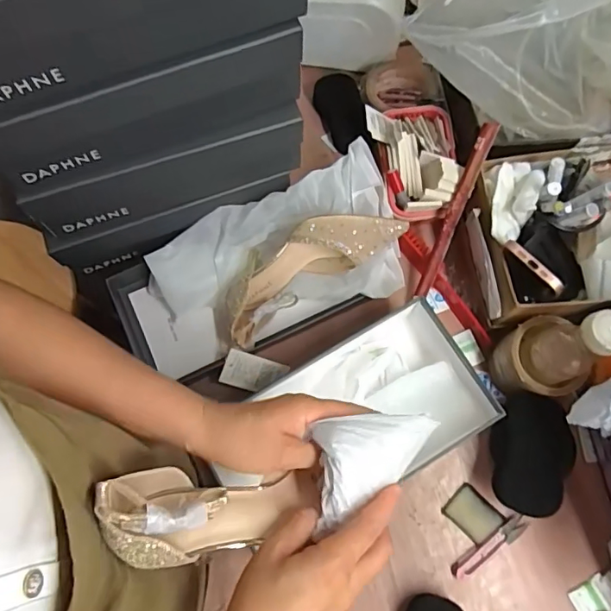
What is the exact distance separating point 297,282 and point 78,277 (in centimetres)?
28.1

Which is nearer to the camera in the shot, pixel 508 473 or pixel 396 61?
pixel 508 473

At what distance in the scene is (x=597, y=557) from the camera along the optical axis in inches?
22.76

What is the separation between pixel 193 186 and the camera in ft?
1.91

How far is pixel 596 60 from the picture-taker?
1.908ft

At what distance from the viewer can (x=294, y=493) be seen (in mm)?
401

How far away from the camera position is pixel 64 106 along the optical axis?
43.0 centimetres

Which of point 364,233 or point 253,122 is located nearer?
point 253,122

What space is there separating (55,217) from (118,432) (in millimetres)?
288

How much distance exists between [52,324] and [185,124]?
0.23 metres

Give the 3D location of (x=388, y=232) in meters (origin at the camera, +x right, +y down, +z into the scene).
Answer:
(0.096, -0.084, 0.595)

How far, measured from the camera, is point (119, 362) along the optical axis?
15.65 inches

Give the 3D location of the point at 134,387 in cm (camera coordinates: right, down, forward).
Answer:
(-12.9, 6.2, 38.9)

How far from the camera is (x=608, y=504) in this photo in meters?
0.60

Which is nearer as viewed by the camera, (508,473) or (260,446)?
(260,446)

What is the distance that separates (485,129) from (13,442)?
564mm

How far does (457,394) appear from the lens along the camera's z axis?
23.53 inches

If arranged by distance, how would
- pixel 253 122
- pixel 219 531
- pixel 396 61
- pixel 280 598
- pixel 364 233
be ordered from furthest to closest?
pixel 396 61 → pixel 364 233 → pixel 253 122 → pixel 219 531 → pixel 280 598

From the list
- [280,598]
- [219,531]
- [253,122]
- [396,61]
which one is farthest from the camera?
[396,61]

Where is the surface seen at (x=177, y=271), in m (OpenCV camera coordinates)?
(-0.156, -0.041, 0.629)

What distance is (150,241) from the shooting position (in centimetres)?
65.4

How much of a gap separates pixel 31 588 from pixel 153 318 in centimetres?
46.9

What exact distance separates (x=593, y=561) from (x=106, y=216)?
0.67m
